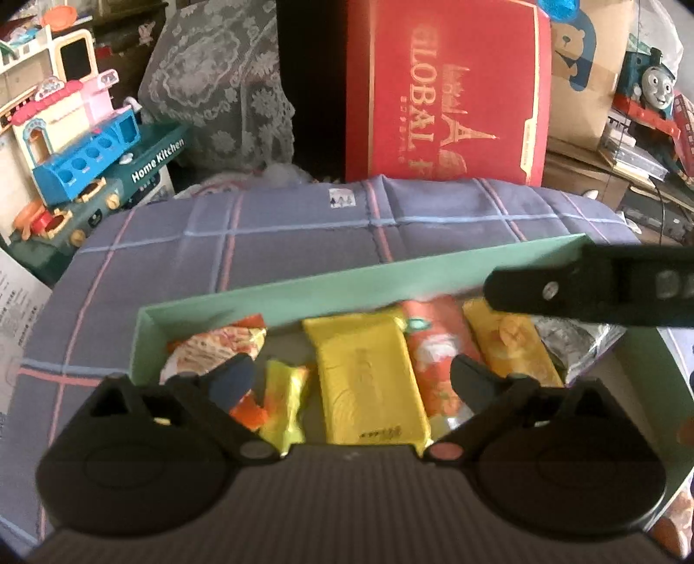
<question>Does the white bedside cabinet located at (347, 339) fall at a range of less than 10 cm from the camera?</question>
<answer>not visible</answer>
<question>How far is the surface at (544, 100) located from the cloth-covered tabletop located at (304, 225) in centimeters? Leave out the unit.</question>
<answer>45.7</answer>
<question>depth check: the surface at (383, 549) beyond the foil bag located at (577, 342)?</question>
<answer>no</answer>
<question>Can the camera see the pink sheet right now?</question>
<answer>no</answer>
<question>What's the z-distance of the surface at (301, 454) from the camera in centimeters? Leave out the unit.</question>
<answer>5.8</answer>
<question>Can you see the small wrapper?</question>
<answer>yes</answer>
